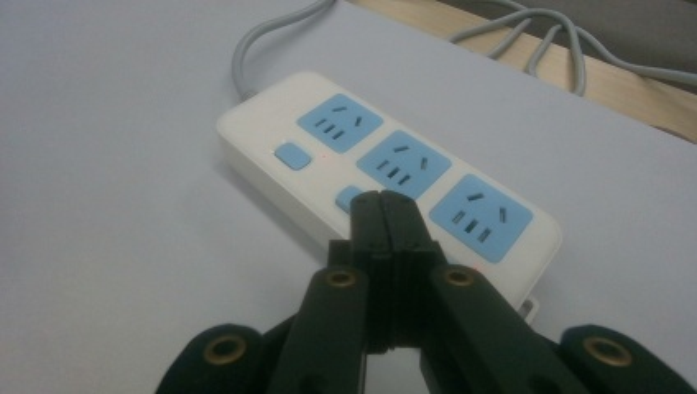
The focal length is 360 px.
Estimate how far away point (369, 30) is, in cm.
29.7
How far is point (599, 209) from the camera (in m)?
0.193
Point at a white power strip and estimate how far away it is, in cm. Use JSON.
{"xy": [318, 148], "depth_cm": 17.6}
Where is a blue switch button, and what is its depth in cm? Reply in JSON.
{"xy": [291, 155], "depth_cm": 17.3}
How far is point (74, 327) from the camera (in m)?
0.153
